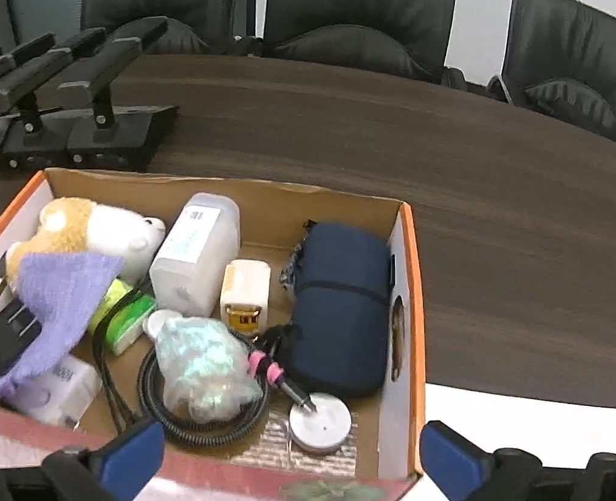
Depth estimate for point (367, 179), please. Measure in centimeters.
49
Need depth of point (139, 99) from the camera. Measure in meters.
0.62
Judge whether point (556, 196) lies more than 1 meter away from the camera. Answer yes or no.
No
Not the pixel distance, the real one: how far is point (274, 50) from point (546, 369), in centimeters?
107
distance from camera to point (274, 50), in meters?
1.14
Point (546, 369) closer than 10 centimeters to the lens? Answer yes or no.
No
